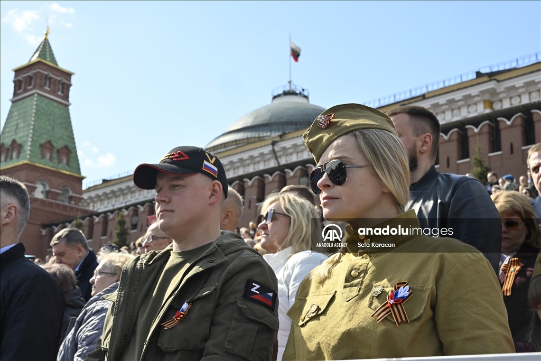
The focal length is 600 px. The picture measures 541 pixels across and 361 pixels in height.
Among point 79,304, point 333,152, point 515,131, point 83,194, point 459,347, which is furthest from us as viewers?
point 83,194

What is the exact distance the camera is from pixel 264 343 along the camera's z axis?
8.93ft

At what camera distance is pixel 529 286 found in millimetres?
3119

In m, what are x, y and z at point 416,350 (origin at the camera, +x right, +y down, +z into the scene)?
(0.50, 0.59, 2.05)

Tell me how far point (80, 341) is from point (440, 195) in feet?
9.40

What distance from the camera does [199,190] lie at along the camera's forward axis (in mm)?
3295

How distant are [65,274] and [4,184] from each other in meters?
1.62

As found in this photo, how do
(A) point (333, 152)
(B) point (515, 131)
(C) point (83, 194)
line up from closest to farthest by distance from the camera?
(A) point (333, 152) < (B) point (515, 131) < (C) point (83, 194)

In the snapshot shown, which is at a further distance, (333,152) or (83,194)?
(83,194)

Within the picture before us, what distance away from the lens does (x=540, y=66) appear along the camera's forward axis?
78.1 feet

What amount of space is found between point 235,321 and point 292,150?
27546 mm

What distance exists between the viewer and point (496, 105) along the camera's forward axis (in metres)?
24.5

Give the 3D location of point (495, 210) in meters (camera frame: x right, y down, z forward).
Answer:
(1.24, 0.17, 3.29)

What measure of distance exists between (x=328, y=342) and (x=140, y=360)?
1015 mm

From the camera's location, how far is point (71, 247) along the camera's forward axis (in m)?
7.04

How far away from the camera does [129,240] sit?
3203 centimetres

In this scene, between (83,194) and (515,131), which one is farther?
(83,194)

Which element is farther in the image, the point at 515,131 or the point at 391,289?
the point at 515,131

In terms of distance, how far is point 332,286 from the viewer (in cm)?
240

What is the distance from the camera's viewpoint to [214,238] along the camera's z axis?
327 cm

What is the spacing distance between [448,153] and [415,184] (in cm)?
1946

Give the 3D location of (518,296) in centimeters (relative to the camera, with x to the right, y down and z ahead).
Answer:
(151, 71, 363)

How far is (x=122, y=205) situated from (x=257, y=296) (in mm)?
36198
